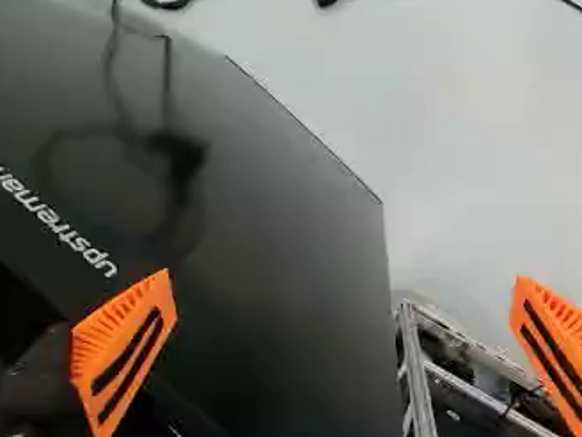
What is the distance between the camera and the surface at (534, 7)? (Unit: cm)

77.2 cm.

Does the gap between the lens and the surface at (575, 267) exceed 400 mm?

Yes.

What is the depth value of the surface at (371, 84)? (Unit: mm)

868 mm.

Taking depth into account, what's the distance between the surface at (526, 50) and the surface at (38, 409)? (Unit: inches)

37.4 in.

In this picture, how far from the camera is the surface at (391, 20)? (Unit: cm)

82.9 cm.

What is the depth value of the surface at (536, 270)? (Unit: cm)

89.8 cm.

